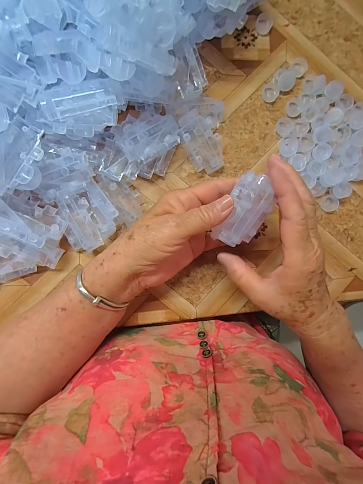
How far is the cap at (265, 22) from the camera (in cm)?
28.7
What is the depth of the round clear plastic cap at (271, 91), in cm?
29.0
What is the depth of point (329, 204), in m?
0.292
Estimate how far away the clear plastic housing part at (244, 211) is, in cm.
22.0
